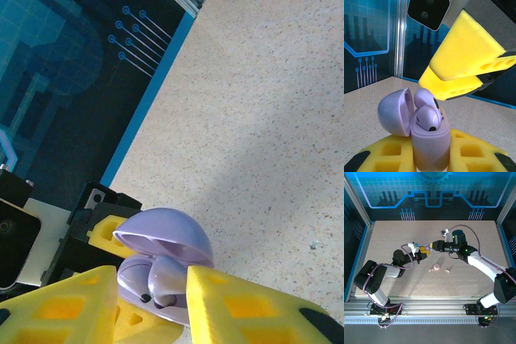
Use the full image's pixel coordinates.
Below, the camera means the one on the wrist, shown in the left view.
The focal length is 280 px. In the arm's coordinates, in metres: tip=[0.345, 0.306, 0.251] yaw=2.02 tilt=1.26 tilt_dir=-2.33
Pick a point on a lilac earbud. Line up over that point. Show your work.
Lilac earbud: pixel (168, 276)
Going straight down, the gripper lands at: (162, 281)
Error right in the image ≈ 0.002 m
Error up in the image ≈ 0.001 m
Image right, in the arm's axes = (cos(yaw), sin(yaw)) = (cos(2.02), sin(2.02)) = (-0.434, 0.901)
Image up, in the arm's axes = (-sin(yaw), cos(yaw)) = (-0.901, -0.434)
Move = error right * image right + error up * image up = 0.002 * (-0.434, 0.901) + 0.001 * (-0.901, -0.434) = (-0.002, 0.001) m
Goal = tip + move = (0.345, 0.306) + (-0.002, 0.001) = (0.343, 0.307) m
Distance to move = sqrt((-0.002)^2 + 0.001^2) = 0.002 m
Lined up already (within 0.02 m)? 0.002 < 0.02, so yes
